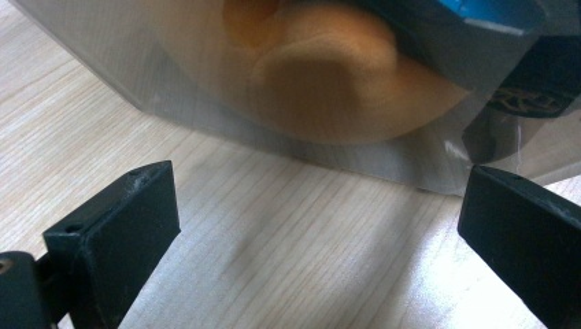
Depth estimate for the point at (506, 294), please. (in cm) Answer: Roughly 11.2 cm.
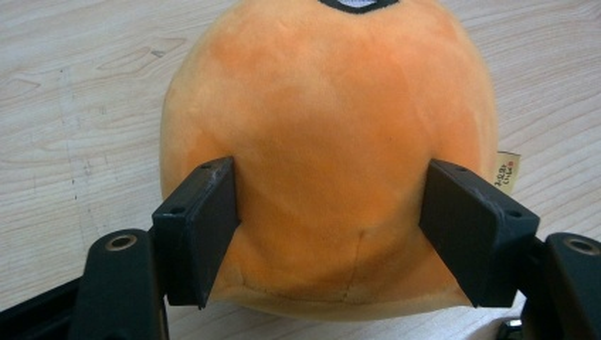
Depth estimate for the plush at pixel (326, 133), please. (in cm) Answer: Roughly 9.3 cm.
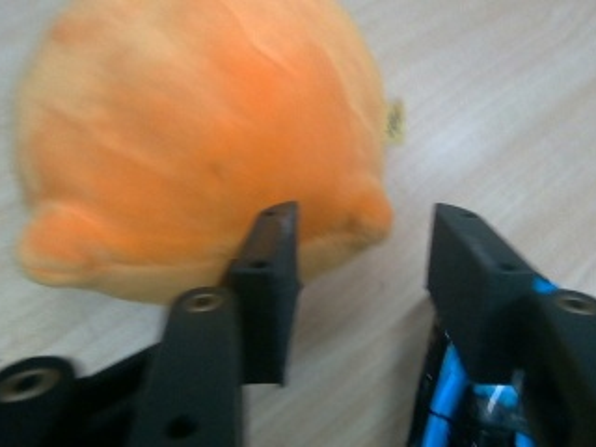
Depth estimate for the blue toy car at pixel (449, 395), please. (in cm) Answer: Roughly 13.1 cm.
